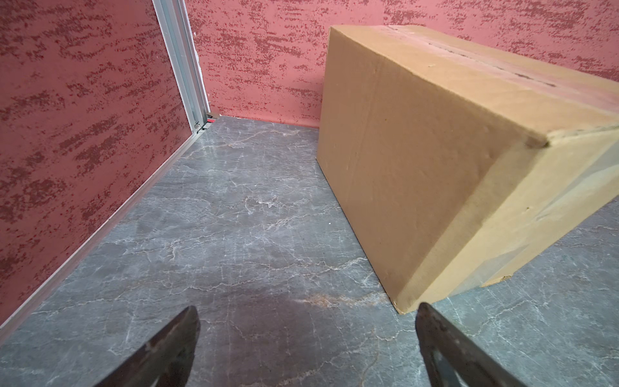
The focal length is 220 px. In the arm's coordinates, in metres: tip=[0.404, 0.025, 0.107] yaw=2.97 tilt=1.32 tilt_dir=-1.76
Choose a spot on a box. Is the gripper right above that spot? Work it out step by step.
Box: at (467, 157)
Where the gripper would land: (298, 375)
Offset right in the image ≈ 0.078 m
Offset up in the image ≈ 0.053 m
Image right, in the arm's axes = (cos(yaw), sin(yaw)) = (cos(2.97), sin(2.97)) = (-0.985, 0.171)
Image up, in the arm's axes = (-sin(yaw), cos(yaw)) = (-0.171, -0.985)
Move = offset right · image right + offset up · image up = 0.078 · (-0.985, 0.171) + 0.053 · (-0.171, -0.985) = (-0.086, -0.039) m
Target = tip + move = (0.404, 0.025) + (-0.086, -0.039) = (0.318, -0.014) m
Length of the move = √((-0.086)² + (-0.039)²) = 0.094 m
Lined up (within 0.02 m)? 0.094 ≥ 0.02, so no
